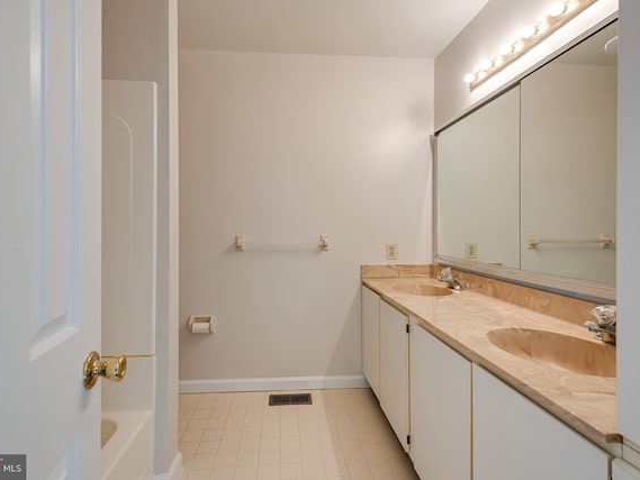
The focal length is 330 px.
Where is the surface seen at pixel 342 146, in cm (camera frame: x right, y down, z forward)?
(16, -69, 243)

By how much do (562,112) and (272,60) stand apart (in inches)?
72.6

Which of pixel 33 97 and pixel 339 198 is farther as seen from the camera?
pixel 339 198

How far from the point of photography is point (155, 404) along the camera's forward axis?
1415 mm

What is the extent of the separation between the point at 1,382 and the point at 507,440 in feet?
3.43

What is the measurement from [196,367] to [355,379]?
118 cm

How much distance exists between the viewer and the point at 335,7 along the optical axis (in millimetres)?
1911

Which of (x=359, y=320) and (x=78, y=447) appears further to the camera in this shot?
(x=359, y=320)

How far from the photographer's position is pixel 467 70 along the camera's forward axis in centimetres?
210

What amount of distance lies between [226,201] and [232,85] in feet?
2.75

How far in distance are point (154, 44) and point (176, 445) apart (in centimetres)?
186

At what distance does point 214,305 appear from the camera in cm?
235

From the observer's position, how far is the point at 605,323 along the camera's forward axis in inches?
41.9

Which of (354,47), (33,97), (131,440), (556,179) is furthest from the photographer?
(354,47)

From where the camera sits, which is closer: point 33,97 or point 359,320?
point 33,97

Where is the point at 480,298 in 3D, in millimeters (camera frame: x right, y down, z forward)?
(870, 318, 1802)

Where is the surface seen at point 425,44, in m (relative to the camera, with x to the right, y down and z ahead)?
(0.74, -1.37, 2.31)

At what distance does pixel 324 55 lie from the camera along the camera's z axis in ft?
7.87

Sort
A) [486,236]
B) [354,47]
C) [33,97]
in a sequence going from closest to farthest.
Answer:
[33,97]
[486,236]
[354,47]

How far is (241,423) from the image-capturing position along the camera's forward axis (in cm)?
197

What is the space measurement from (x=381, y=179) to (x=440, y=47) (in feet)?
3.29

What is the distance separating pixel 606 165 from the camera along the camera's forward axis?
3.81 feet

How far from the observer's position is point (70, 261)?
1.80 ft
